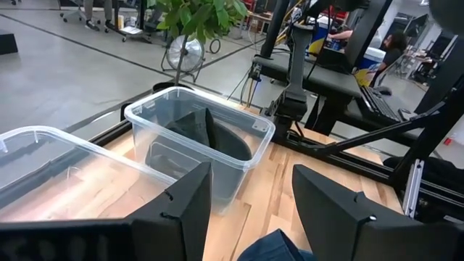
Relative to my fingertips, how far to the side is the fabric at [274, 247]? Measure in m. The off-center distance of the fabric at [274, 247] from the gripper centerline is 0.057m to the right.
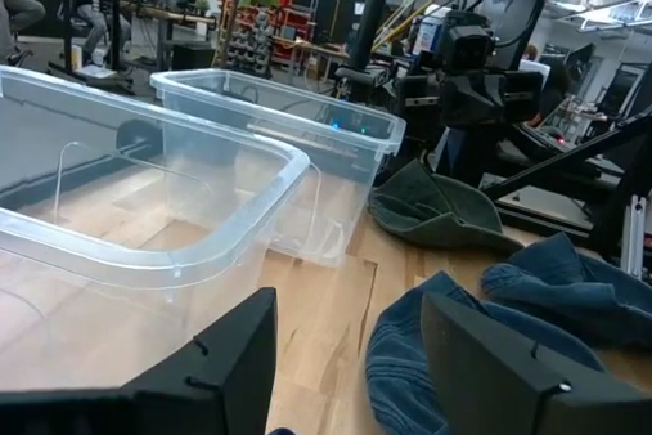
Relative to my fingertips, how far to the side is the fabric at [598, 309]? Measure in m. The off-center distance of the fabric at [598, 309] from the gripper centerline is 0.258m to the right.
